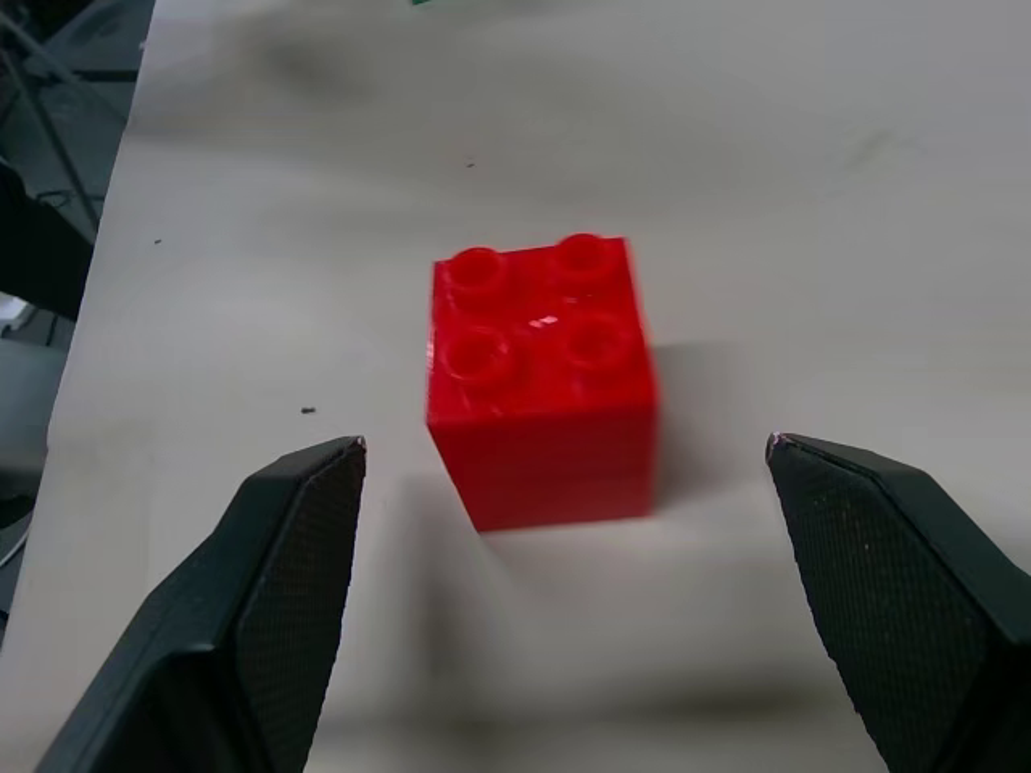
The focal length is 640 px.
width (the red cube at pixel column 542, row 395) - 3.1 centimeters.
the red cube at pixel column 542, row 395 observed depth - 8.8 centimeters.
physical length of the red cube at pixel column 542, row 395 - 4.7 centimeters.
